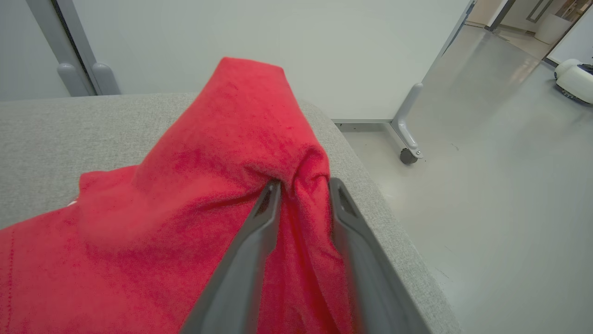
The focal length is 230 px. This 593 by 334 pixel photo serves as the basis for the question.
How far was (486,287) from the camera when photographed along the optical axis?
61.9 centimetres

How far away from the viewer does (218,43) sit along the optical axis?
1.910 ft

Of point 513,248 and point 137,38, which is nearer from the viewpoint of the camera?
point 137,38

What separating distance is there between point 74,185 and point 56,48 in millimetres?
550

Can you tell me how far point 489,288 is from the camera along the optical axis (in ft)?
2.03

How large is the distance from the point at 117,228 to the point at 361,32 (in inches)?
28.78

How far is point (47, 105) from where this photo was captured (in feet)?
0.79

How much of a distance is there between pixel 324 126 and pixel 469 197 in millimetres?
788

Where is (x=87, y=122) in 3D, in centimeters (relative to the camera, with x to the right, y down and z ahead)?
(-22.1, -4.6, 23.3)

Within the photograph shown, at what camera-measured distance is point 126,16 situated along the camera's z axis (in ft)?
1.59

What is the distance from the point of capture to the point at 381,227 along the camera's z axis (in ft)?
0.75

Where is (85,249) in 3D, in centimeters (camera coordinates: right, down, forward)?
(-13.5, 5.3, 14.1)

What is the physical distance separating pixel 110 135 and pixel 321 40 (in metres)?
0.59

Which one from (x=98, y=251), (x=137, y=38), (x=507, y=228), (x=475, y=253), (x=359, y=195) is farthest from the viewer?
(x=507, y=228)

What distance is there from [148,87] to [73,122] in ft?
1.48

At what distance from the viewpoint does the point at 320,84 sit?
0.76 m

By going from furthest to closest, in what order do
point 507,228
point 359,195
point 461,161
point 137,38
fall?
point 461,161
point 507,228
point 137,38
point 359,195

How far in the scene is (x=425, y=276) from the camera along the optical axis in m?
0.21

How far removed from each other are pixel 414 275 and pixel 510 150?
1275 millimetres

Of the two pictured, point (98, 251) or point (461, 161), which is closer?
point (98, 251)

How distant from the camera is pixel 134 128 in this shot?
240 millimetres

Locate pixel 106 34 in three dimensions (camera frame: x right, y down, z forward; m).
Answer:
(-0.433, -0.299, 0.498)
